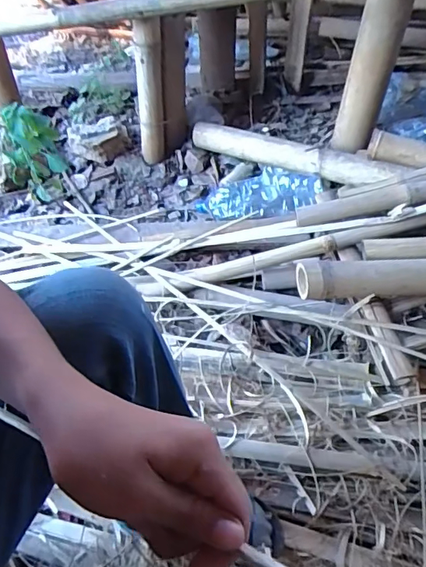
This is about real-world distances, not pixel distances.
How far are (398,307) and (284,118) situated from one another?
0.742 metres

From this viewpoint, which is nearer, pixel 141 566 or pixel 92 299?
pixel 92 299

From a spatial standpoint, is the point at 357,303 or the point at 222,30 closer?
the point at 357,303

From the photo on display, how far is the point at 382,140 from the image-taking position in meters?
1.106

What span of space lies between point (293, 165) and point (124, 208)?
440 mm

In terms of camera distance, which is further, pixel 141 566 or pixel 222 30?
pixel 222 30

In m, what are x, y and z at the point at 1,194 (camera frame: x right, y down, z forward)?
(-0.541, -0.229, 1.254)

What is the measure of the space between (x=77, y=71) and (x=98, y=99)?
0.753 feet

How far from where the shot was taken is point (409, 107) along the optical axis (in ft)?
4.412

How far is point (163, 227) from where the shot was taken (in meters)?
1.175

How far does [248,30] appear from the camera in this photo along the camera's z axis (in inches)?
63.82

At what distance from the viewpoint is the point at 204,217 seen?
1210 mm

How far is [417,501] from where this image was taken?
759 mm

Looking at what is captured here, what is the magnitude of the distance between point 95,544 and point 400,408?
532mm

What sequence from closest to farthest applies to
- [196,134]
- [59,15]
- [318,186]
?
[59,15] → [318,186] → [196,134]

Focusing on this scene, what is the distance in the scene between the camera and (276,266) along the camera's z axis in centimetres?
101.5

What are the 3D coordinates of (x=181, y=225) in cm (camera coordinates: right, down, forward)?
(-7.5, -14.1, 118.3)

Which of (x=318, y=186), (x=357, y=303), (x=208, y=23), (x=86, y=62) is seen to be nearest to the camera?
(x=357, y=303)

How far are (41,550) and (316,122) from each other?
4.019 feet

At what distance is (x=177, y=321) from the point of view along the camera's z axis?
0.996 metres

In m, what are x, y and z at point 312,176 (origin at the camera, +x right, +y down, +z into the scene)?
(0.240, -0.257, 1.188)

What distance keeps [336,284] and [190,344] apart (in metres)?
0.291

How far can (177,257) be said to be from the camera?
43.90 inches
